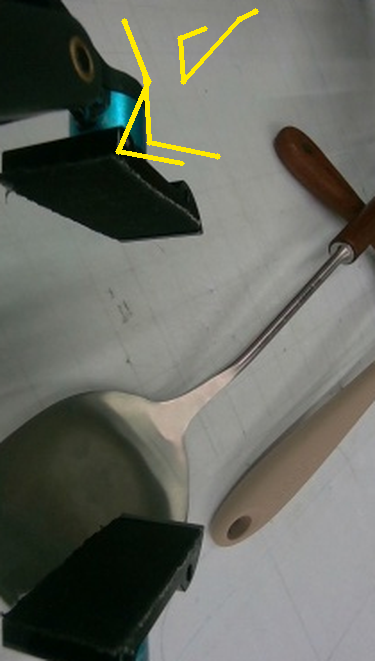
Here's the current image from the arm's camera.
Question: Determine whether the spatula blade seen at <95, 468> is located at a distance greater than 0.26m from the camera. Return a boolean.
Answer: False

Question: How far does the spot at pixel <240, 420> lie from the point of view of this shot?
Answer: Approx. 0.190m.

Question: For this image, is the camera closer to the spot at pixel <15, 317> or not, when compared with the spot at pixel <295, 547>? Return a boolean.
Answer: True

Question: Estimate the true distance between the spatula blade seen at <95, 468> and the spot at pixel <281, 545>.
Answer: Approx. 0.112m.

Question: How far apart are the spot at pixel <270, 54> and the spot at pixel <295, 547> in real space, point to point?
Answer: Approx. 0.290m.

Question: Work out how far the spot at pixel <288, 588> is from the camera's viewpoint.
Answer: Approx. 0.192m.

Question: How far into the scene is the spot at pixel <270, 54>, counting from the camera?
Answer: Approx. 0.245m.

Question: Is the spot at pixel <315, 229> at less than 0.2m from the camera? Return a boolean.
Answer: False

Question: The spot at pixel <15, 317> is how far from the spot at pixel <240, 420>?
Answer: Approx. 0.112m.

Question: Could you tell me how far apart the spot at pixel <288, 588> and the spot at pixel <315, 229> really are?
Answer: Approx. 0.203m.

